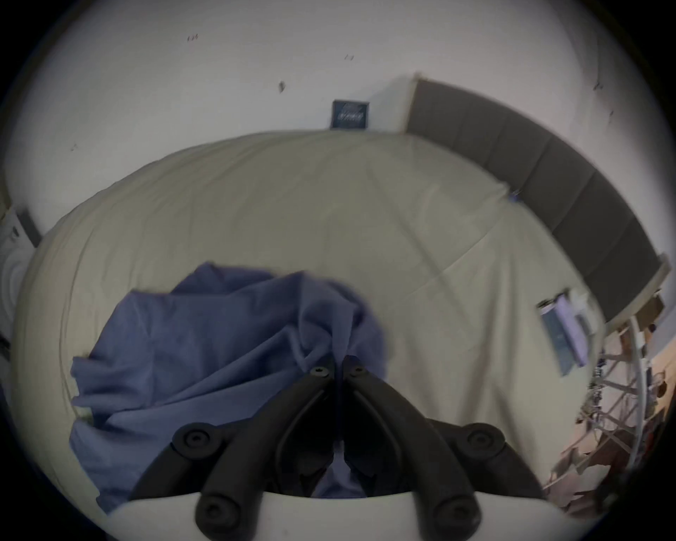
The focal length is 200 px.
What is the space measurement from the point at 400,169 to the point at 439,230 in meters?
0.200

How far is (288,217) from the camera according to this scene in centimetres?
26.5

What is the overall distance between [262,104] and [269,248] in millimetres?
741

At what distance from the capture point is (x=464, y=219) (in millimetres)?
307

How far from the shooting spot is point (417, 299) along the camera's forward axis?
0.681 ft

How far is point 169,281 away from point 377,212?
301mm

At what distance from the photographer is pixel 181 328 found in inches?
5.64

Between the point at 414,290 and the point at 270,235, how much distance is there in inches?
7.35

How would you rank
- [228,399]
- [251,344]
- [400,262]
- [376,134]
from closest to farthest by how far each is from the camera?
[228,399] < [251,344] < [400,262] < [376,134]

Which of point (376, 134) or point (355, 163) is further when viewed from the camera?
point (376, 134)

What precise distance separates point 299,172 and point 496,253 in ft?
1.265

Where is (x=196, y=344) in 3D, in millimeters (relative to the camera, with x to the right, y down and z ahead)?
(-125, 64, 139)

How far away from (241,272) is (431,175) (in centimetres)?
43.4

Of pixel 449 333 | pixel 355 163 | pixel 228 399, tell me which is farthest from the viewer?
pixel 355 163

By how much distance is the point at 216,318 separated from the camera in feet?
0.505

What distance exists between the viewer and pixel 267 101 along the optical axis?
56.3cm

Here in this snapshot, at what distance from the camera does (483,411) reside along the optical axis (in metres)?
0.135

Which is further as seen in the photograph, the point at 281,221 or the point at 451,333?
the point at 281,221

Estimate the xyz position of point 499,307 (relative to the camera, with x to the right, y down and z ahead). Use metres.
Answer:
(0.215, 0.048, 0.209)

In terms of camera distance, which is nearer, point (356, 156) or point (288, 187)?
point (288, 187)

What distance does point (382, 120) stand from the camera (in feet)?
2.630

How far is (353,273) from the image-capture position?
220mm

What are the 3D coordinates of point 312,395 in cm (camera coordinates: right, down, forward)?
(-1.0, 5.1, 7.1)
